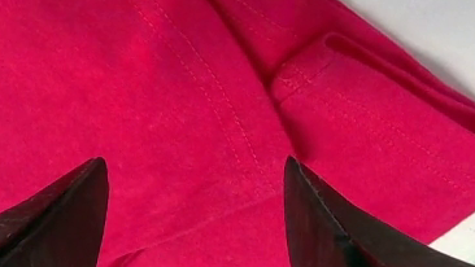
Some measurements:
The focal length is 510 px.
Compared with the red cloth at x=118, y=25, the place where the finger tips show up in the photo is lower.
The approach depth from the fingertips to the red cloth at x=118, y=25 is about 0.045 m.
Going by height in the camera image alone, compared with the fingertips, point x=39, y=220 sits lower.
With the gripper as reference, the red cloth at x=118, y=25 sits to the left.
